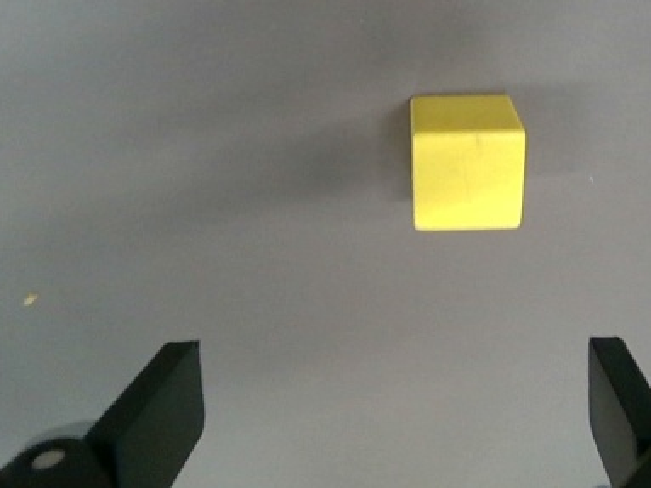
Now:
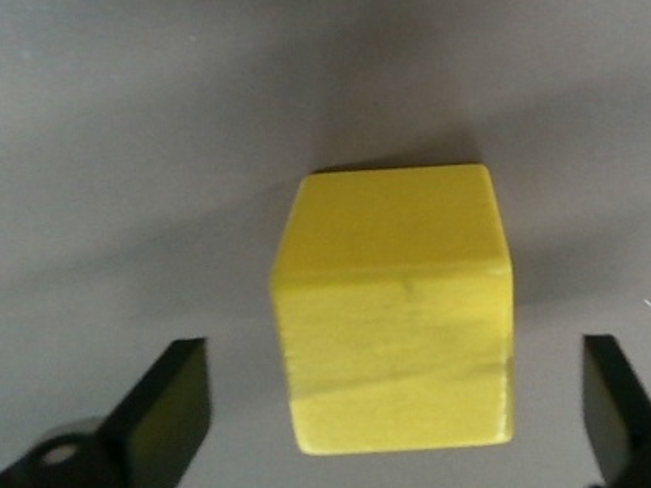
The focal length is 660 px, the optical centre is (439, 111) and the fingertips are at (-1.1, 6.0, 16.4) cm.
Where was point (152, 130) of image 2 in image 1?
[306, 66]
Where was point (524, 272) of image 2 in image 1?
[525, 157]
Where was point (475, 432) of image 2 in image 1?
[503, 220]
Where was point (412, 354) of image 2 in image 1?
[477, 176]
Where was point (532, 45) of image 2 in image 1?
[538, 35]
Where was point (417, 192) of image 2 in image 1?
[475, 105]
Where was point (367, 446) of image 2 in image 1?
[450, 225]
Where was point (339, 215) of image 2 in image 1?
[437, 112]
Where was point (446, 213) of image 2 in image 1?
[492, 112]
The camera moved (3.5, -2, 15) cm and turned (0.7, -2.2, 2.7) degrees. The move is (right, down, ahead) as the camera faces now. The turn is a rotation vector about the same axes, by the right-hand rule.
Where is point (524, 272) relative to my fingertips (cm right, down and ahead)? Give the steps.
Match in image 1: (525, 157)
Lens distortion: small
Without the rotation = (525, 157) rotated by (-0.7, 2.2, -2.7) degrees = (553, 161)
Shift in y = 161 − 272 = -111 px
Pixels from centre = 161 − 111 = 50 px
Depth = (focal length × move down − pixels from centre × move ahead) ÷ shift = (660 × (-2) − 50 × 15) ÷ (-111) = (-1320 − 750) ÷ (-111) = -2070 ÷ (-111) = 18.6 cm
Right of the camera = (x − centre x) × depth ÷ focal length = (524 − 439) × 18.6 ÷ 660 = 2.4 cm
Down from the camera = (y − centre y) × depth ÷ focal length = (272 − 111) × 18.6 ÷ 660 = 4.5 cm
From the fingertips = (right, down, depth) − fingertips = (2.4, 4.5, 18.6) − (-1.1, 6.0, 16.4) = (3.5, -1.5, 2.2) cm
Would closing now pinch that exact spot? no
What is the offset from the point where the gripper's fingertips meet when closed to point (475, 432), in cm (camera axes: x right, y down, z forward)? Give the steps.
Match in image 1: (503, 220)
Lens distortion: small
Without the rotation = (503, 220) rotated by (-0.7, 2.2, -2.7) degrees = (534, 225)
Shift in y = 225 − 432 = -207 px
Pixels from centre = 225 − 111 = 114 px
Depth = (focal length × move down − pixels from centre × move ahead) ÷ shift = (660 × (-2) − 114 × 15) ÷ (-207) = (-1320 − 1710) ÷ (-207) = -3030 ÷ (-207) = 14.6 cm
Right of the camera = (x − centre x) × depth ÷ focal length = (475 − 439) × 14.6 ÷ 660 = 0.8 cm
Down from the camera = (y − centre y) × depth ÷ focal length = (432 − 111) × 14.6 ÷ 660 = 7.1 cm
From the fingertips = (right, down, depth) − fingertips = (0.8, 7.1, 14.6) − (-1.1, 6.0, 16.4) = (1.9, 1.1, -1.8) cm
Would closing now pinch that exact spot? yes
